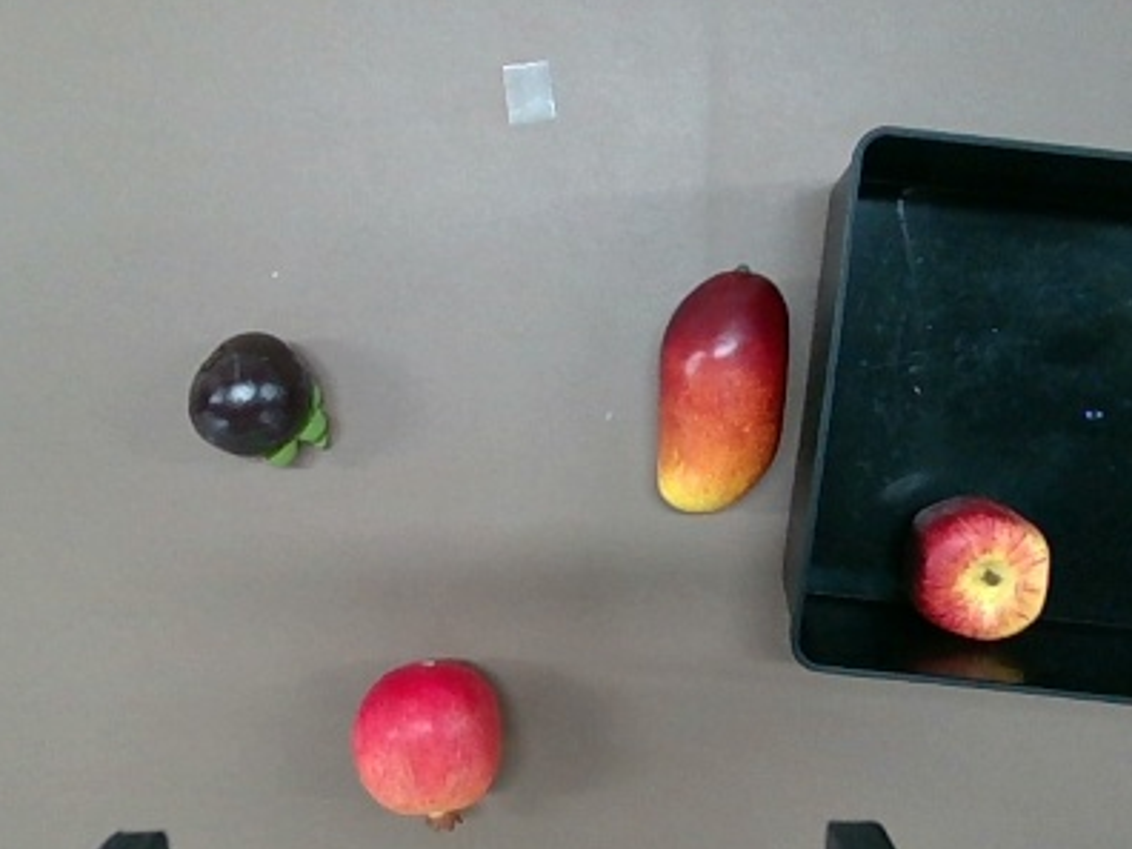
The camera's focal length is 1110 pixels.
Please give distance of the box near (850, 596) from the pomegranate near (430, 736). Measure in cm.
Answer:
Roughly 23.3 cm.
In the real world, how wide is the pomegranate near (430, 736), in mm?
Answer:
Looks like 78 mm.
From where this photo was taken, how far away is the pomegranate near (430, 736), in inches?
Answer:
The camera is 21.7 in from the pomegranate near (430, 736).
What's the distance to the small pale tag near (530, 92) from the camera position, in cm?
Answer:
The camera is 56.7 cm from the small pale tag near (530, 92).
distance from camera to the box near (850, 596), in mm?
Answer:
The camera is 596 mm from the box near (850, 596).
